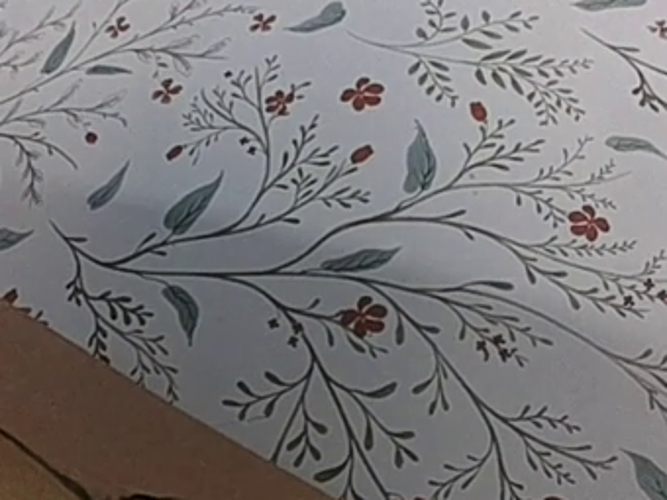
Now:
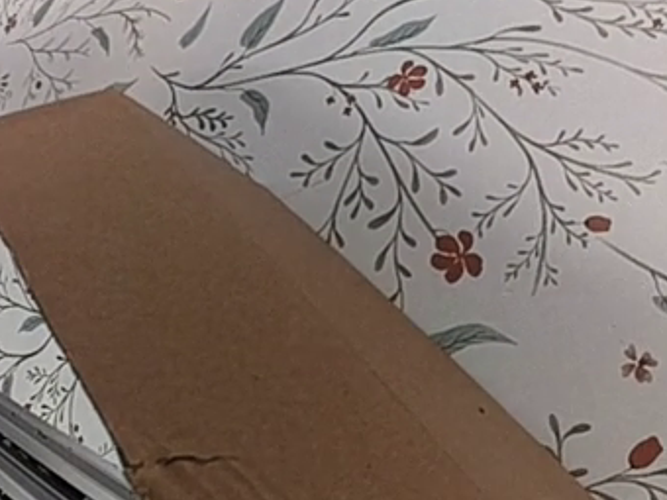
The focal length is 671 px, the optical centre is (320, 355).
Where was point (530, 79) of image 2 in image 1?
[498, 343]
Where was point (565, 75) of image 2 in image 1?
[534, 345]
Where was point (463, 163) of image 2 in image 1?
[422, 426]
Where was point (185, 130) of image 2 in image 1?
[92, 314]
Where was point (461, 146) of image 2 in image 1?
[421, 406]
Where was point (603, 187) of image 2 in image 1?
[562, 469]
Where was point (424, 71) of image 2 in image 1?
[384, 313]
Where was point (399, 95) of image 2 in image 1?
[354, 334]
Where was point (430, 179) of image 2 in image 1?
[385, 437]
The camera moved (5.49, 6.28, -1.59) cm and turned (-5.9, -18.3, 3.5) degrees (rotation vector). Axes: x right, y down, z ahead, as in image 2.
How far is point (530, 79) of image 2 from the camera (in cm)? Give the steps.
In image 1: (498, 343)
Lens distortion: too large to triangulate
Estimated depth ≈ 20.8 cm
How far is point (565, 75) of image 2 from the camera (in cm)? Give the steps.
In image 1: (534, 345)
Lens distortion: too large to triangulate
Estimated depth ≈ 20.1 cm
